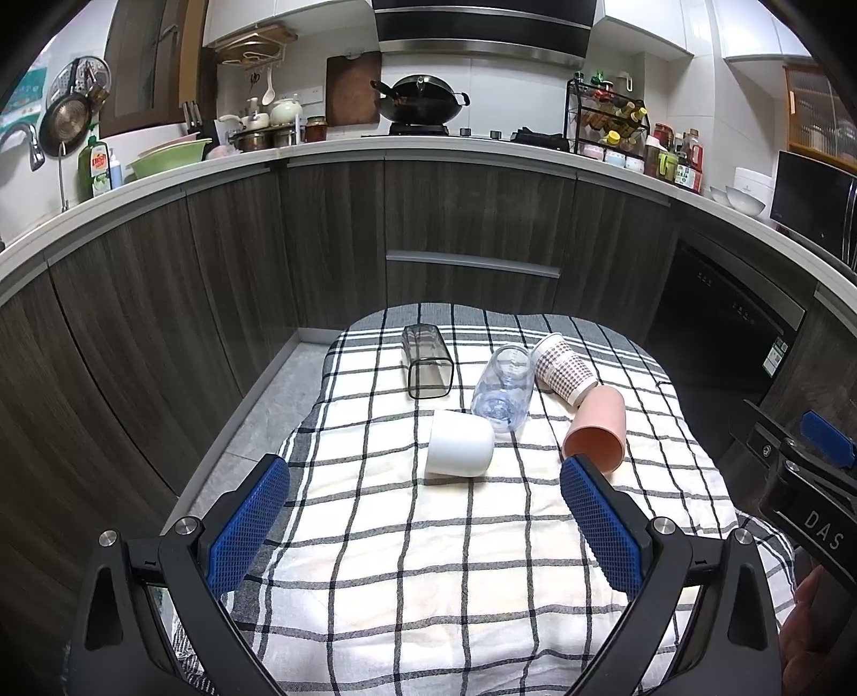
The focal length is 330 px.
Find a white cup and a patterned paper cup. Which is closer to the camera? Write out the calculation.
White cup: pixel (460, 451), depth ≈ 30.6 cm
Patterned paper cup: pixel (563, 369), depth ≈ 42.0 cm
Comparison: 30.6 < 42.0
Closer to the camera: white cup
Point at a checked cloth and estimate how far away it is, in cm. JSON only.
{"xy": [428, 561], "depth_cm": 26.1}
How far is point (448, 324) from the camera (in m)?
0.59
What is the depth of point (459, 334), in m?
0.57
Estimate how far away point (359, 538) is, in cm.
27.8
